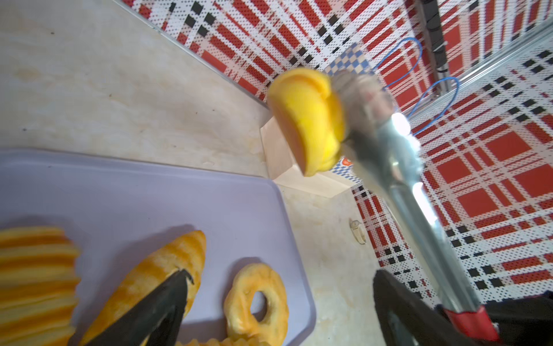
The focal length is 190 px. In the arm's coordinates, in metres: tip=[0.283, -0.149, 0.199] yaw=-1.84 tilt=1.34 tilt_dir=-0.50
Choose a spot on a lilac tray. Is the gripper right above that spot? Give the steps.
Lilac tray: at (121, 206)
Where the gripper would land: (144, 332)
Offset right in the image: about -0.071 m
Offset up in the image: about 0.101 m
Image right, in the arm's axes = (cos(yaw), sin(yaw)) = (cos(-1.84), sin(-1.84)) = (-0.266, -0.964)
Image up, in the arm's axes = (-sin(yaw), cos(yaw)) = (0.964, -0.266)
Move = offset right * image right + offset up * image up = -0.071 * (-0.266, -0.964) + 0.101 * (0.964, -0.266) = (0.116, 0.042) m
Goal = tip + move = (0.283, -0.149) + (0.116, 0.042) = (0.399, -0.107) m
Length of the move = sqrt(0.116^2 + 0.042^2) = 0.123 m
Lined up (within 0.02 m)? 0.123 >= 0.02, so no
